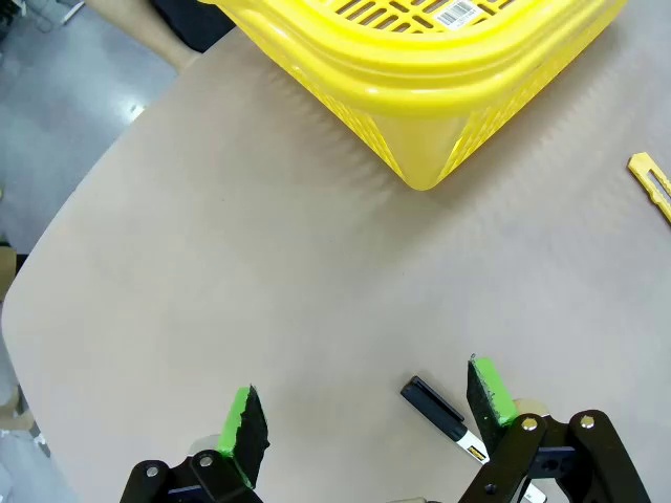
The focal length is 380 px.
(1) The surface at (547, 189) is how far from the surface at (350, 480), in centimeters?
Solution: 24.4 cm
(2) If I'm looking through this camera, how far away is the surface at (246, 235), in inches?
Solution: 10.7 in
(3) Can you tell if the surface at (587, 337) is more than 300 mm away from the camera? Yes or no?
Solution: no
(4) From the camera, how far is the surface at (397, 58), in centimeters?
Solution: 10.9 cm
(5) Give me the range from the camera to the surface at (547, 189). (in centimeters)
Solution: 23.2 cm
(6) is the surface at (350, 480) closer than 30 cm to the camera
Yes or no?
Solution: yes
